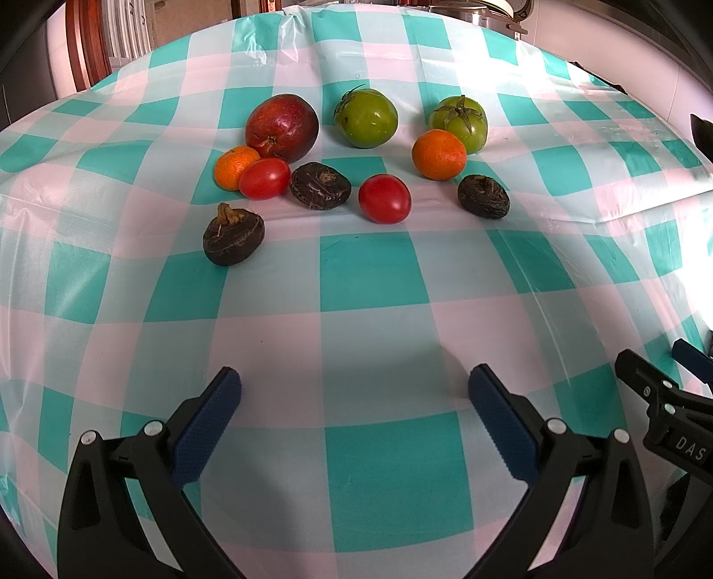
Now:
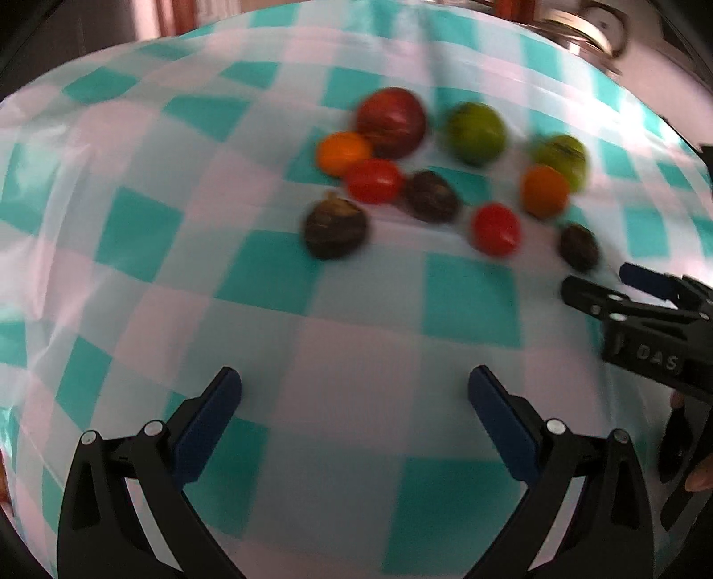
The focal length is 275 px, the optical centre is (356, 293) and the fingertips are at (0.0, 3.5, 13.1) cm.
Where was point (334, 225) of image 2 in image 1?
[228, 233]
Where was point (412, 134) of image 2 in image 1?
[302, 134]
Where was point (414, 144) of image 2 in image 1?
[306, 143]
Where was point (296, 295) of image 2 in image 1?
[208, 303]
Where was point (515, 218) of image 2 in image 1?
[403, 185]
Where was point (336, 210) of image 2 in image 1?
[230, 219]
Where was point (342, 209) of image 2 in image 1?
[235, 217]
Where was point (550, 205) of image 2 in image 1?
[443, 164]
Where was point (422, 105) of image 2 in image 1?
[311, 104]
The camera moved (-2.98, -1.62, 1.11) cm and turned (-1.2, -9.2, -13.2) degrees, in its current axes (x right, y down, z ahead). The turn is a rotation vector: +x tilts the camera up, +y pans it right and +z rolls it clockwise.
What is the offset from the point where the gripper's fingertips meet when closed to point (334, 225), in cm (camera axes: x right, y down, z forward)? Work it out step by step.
Match in image 1: (228, 233)
Lens distortion: too large to triangulate
Estimated depth ≈ 15.3 cm
Right of the camera = (x - centre x) · depth / focal length = (334 - 356) · 15.3 / 275 = -1.2 cm
Down from the camera = (y - centre y) · depth / focal length = (225 - 293) · 15.3 / 275 = -3.8 cm
From the fingertips = (right, down, depth) - fingertips = (-1.2, -3.8, 15.3) - (0.0, 3.5, 13.1) = (-1.2, -7.3, 2.2) cm
Between the fingers? no
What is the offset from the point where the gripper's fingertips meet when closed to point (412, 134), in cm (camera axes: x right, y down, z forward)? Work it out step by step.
Match in image 1: (302, 134)
Lens distortion: too large to triangulate
Estimated depth ≈ 20.1 cm
Right of the camera ≈ 4.8 cm
Down from the camera ≈ -13.4 cm
From the fingertips = (right, down, depth) - fingertips = (4.8, -13.4, 20.1) - (0.0, 3.5, 13.1) = (4.8, -16.9, 7.0) cm
Between the fingers? no
